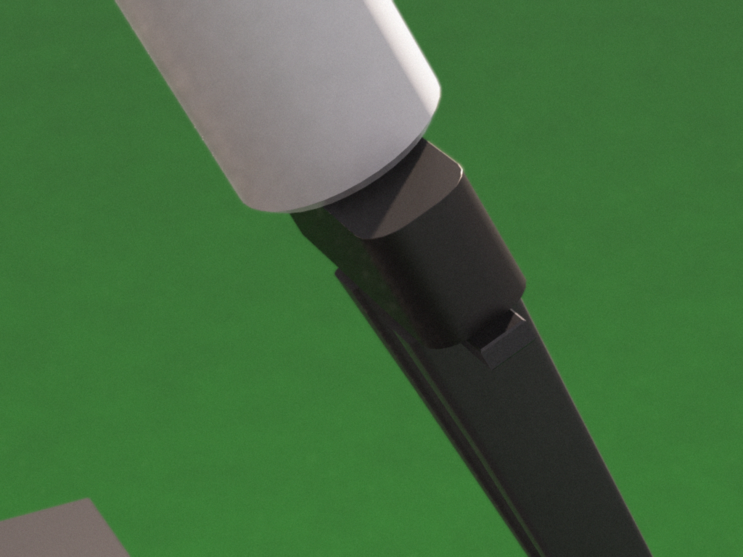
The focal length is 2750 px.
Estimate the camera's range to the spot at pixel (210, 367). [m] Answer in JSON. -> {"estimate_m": 2.75}
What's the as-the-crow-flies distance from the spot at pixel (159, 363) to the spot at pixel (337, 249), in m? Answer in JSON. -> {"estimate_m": 2.14}
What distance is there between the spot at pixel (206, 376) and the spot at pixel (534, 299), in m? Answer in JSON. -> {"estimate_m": 0.37}
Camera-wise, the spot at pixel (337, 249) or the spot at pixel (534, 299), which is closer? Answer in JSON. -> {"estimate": "spot at pixel (337, 249)"}
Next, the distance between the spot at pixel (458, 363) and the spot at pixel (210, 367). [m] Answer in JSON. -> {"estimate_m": 2.14}
